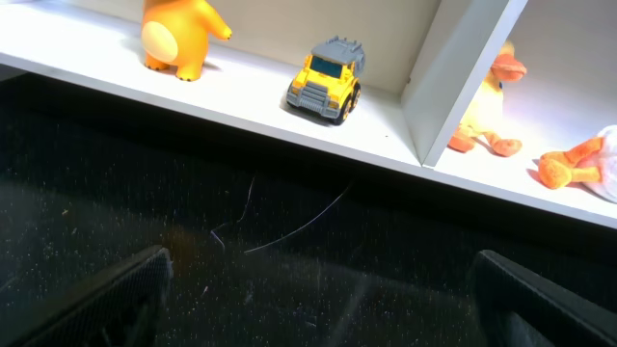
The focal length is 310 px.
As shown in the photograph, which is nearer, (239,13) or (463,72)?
(463,72)

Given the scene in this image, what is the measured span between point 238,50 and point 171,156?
195mm

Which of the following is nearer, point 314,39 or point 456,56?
point 456,56

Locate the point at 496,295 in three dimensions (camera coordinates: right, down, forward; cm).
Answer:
(5.3, 3.4, 8.6)

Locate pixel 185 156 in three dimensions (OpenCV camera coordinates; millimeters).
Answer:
(-141, -21, 374)

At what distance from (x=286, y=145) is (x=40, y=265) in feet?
0.967

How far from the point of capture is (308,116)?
0.330m

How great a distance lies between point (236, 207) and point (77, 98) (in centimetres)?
29.3

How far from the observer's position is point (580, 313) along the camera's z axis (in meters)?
0.063

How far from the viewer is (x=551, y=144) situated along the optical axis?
431 mm

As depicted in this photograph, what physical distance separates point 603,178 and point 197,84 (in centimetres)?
44.8

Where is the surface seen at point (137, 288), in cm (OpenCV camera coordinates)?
(-4.4, 3.0, 8.2)

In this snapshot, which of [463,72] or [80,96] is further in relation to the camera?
[80,96]

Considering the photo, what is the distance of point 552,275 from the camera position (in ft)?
1.159

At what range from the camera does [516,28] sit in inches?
14.62

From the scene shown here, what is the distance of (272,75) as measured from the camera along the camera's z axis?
0.404 meters

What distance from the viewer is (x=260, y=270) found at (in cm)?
27.0

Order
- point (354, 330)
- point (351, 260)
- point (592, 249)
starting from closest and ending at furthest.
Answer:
point (354, 330)
point (351, 260)
point (592, 249)

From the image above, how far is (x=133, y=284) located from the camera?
8.1 cm

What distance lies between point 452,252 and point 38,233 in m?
0.394

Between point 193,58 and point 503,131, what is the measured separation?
397mm

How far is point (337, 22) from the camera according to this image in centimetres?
42.0

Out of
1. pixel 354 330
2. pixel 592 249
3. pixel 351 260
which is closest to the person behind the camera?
pixel 354 330
